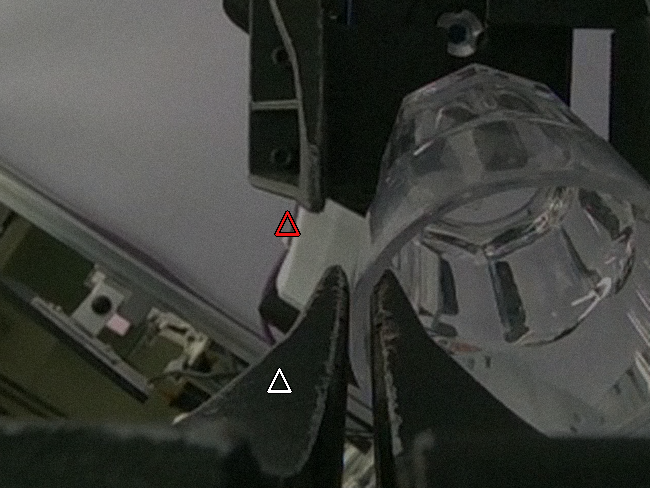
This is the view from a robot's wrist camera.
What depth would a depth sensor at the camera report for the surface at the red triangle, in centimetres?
96.1

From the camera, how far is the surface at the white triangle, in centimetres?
9.1

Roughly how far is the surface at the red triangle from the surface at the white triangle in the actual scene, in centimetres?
87.1

